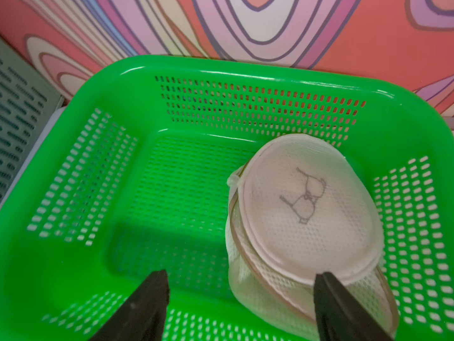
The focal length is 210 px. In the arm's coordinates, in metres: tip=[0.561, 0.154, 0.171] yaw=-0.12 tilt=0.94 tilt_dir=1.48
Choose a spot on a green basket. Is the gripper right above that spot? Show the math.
Green basket: pixel (113, 210)
Spot straight below the gripper: (251, 283)
Offset right in the image ≈ -0.174 m
Offset up in the image ≈ 0.074 m
Image right, in the arm's axes = (cos(yaw), sin(yaw)) = (cos(-0.12), sin(-0.12)) = (0.993, -0.120)
Image up, in the arm's axes = (-sin(yaw), cos(yaw)) = (0.120, 0.993)
Move = offset right · image right + offset up · image up = -0.174 · (0.993, -0.120) + 0.074 · (0.120, 0.993) = (-0.164, 0.094) m
New position = tip + move = (0.561, 0.154) + (-0.164, 0.094) = (0.397, 0.248) m
Length of the move = √((-0.164)² + 0.094²) = 0.189 m
Lined up (within 0.02 m)? 0.189 ≥ 0.02, so no
